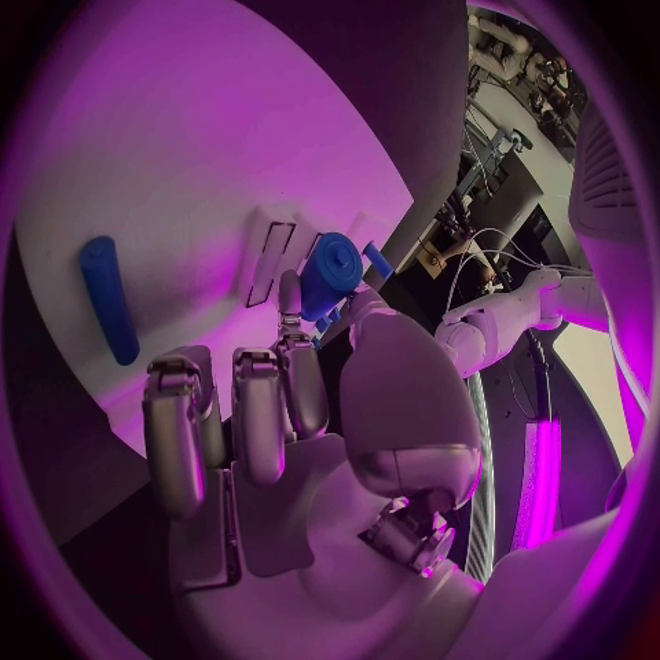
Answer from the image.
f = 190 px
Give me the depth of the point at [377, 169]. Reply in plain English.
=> Roughly 5.4 inches.
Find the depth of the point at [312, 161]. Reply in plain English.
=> 3.6 inches or so.
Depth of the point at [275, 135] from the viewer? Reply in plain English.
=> The camera is 2.6 inches from the point at [275, 135].
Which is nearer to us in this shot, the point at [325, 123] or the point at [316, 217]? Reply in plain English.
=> It's the point at [325, 123].
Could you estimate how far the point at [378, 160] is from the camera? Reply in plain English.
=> 5.1 inches, roughly.
